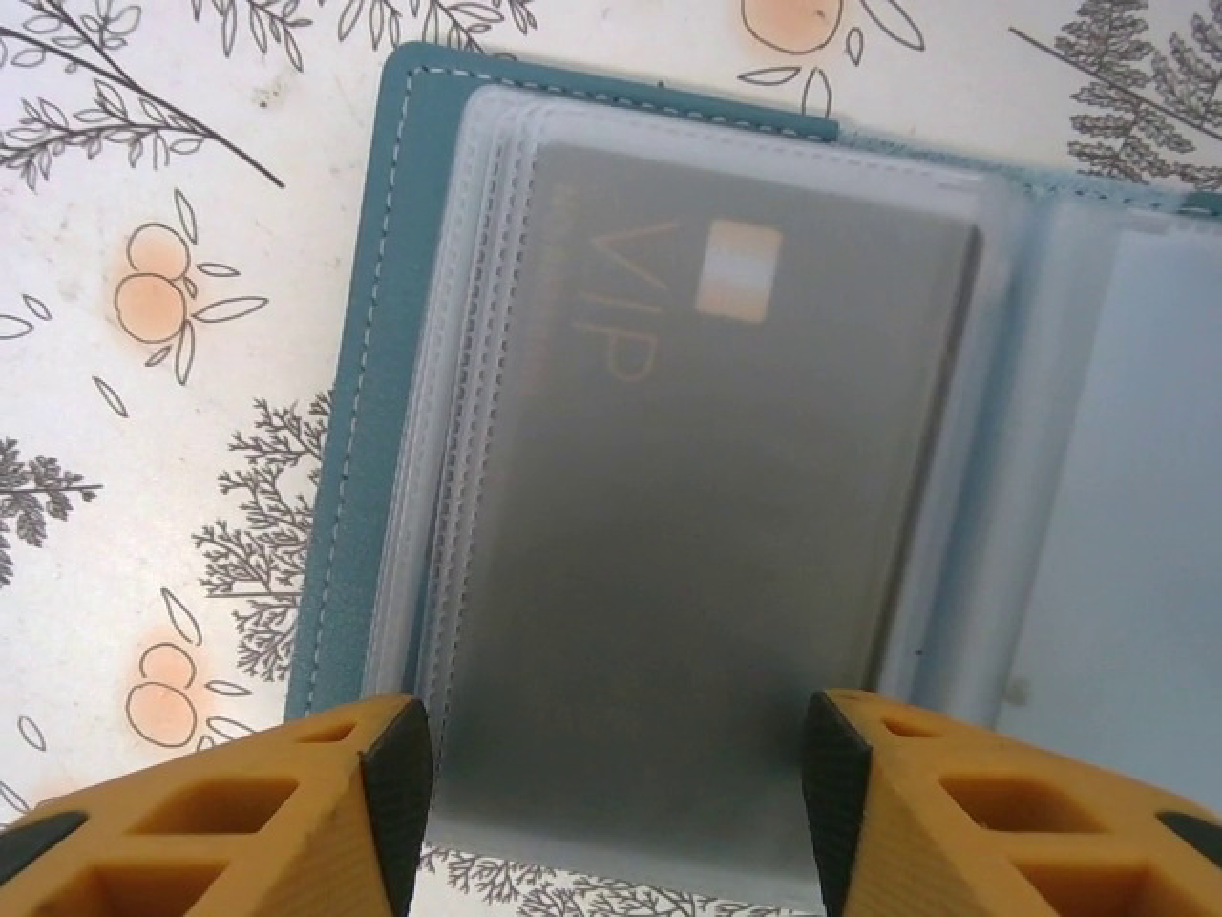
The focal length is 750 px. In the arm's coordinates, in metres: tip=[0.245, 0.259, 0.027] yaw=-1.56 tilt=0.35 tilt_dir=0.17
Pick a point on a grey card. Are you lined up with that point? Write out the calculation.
Grey card: pixel (709, 516)
Spot straight below the gripper: (619, 714)
Error right in the picture ≈ 0.011 m
Error up in the picture ≈ 0.027 m
Picture right, in the arm's axes = (cos(yaw), sin(yaw)) = (cos(-1.56), sin(-1.56)) = (0.011, -1.000)
Picture up, in the arm's axes = (-sin(yaw), cos(yaw)) = (1.000, 0.011)
Move = error right · picture right + error up · picture up = 0.011 · (0.011, -1.000) + 0.027 · (1.000, 0.011) = (0.027, -0.011) m
Goal = tip + move = (0.245, 0.259) + (0.027, -0.011) = (0.272, 0.248) m
Length of the move = √(0.027² + (-0.011)²) = 0.029 m
Lined up (within 0.02 m)? 0.029 ≥ 0.02, so no
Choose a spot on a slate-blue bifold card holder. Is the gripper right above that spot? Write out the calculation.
Slate-blue bifold card holder: pixel (363, 480)
Spot straight below the gripper: (619, 714)
Error right in the picture ≈ -0.035 m
Error up in the picture ≈ 0.030 m
Picture right, in the arm's axes = (cos(yaw), sin(yaw)) = (cos(-1.56), sin(-1.56)) = (0.011, -1.000)
Picture up, in the arm's axes = (-sin(yaw), cos(yaw)) = (1.000, 0.011)
Move = error right · picture right + error up · picture up = -0.035 · (0.011, -1.000) + 0.030 · (1.000, 0.011) = (0.030, 0.035) m
Goal = tip + move = (0.245, 0.259) + (0.030, 0.035) = (0.275, 0.294) m
Length of the move = √(0.030² + 0.035²) = 0.046 m
Lined up (within 0.02 m)? 0.046 ≥ 0.02, so no
